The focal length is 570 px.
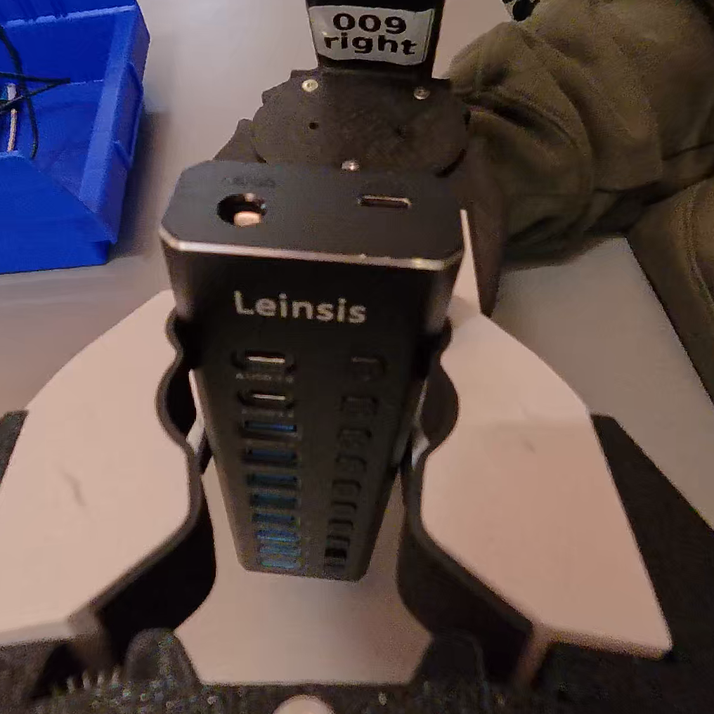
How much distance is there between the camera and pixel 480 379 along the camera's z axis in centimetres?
9.9

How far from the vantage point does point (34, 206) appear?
0.288 meters

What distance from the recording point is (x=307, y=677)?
9.55 inches

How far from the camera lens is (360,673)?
0.243 m

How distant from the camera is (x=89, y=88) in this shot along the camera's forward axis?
1.398 feet

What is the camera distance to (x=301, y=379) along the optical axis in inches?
4.52

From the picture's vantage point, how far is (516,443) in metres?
0.087

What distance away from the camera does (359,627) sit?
0.823ft
